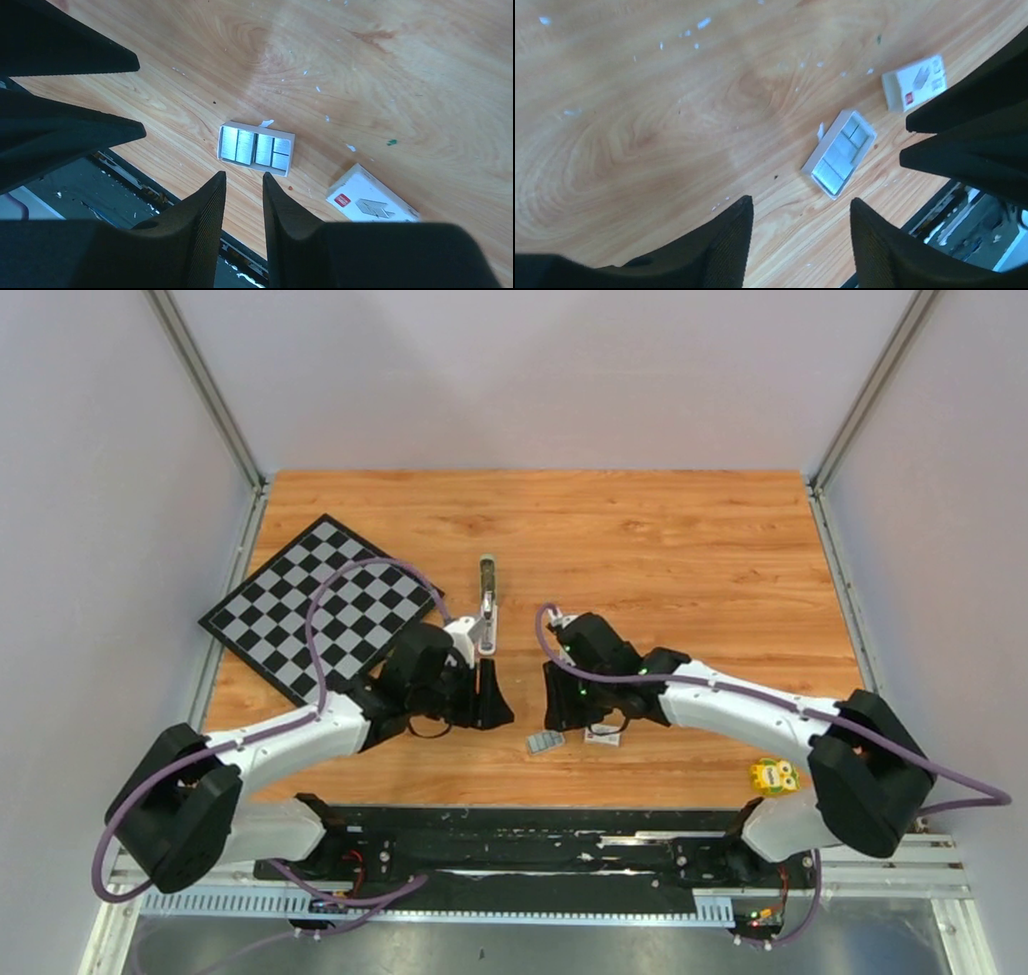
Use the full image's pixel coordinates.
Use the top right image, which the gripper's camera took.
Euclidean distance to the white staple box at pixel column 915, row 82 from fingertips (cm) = 15.6
